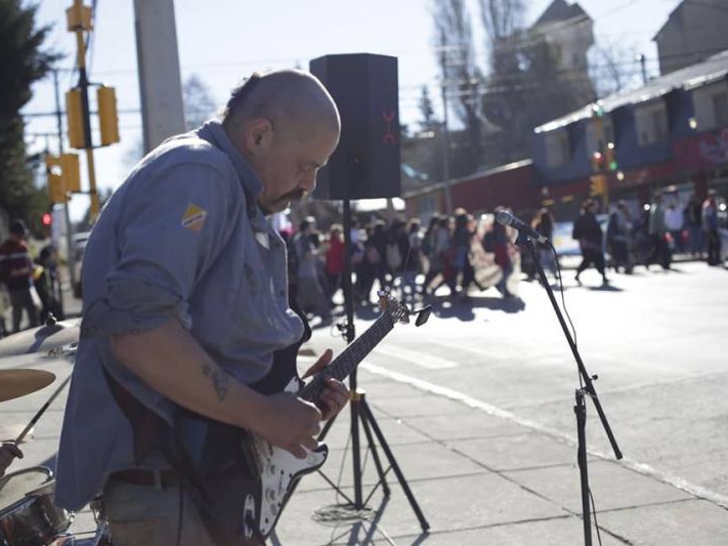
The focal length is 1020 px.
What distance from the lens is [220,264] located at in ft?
7.28

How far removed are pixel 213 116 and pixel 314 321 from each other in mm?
17099

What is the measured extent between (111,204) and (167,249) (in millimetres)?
285

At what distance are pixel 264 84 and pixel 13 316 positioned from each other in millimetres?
15594

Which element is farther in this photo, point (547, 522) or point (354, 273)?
point (354, 273)

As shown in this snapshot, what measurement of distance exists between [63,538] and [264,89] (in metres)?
2.09

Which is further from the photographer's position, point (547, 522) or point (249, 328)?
point (547, 522)

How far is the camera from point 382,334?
130 inches

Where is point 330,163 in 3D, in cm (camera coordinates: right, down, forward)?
(-20, -63, 588)

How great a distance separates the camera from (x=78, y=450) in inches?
89.3

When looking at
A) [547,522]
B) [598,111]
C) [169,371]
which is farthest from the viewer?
[598,111]

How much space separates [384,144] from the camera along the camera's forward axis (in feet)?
19.2

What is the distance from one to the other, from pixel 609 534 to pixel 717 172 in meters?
36.3

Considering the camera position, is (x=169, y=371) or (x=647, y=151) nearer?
(x=169, y=371)

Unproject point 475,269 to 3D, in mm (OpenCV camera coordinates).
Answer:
(2257, -62, 20513)

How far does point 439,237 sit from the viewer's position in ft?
69.5

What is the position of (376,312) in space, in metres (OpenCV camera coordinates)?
(0.23, 0.76, 19.39)

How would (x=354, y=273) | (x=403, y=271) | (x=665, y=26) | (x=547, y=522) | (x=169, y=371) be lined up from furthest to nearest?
(x=665, y=26), (x=354, y=273), (x=547, y=522), (x=403, y=271), (x=169, y=371)

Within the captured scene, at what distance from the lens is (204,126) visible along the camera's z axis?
2386 millimetres

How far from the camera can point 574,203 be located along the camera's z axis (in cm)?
4966

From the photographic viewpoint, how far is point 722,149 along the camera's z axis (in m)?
37.9

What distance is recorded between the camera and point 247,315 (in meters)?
2.24

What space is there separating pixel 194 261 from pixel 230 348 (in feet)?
0.80
